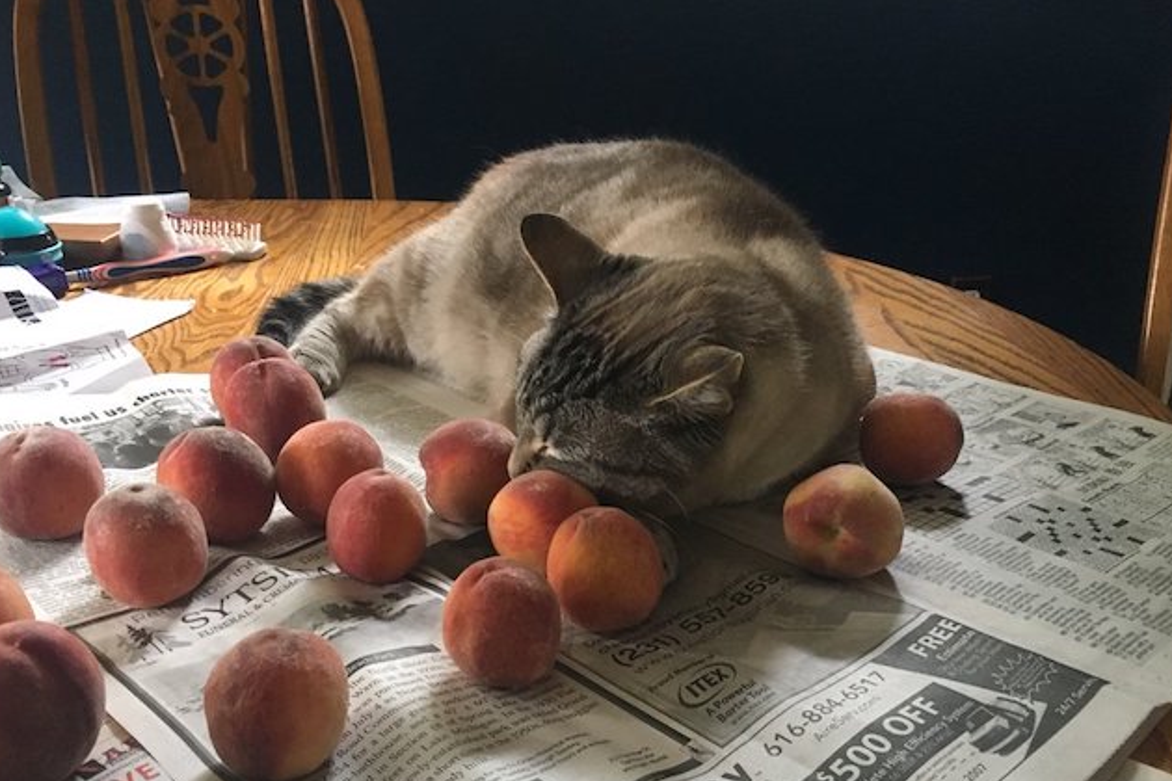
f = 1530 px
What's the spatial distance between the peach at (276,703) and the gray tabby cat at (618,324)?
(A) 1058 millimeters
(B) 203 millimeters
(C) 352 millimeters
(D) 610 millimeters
(C)

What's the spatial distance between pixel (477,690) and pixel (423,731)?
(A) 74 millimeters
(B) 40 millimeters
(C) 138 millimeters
(B)

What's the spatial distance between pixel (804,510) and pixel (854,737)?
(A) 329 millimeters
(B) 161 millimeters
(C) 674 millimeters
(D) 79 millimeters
(B)

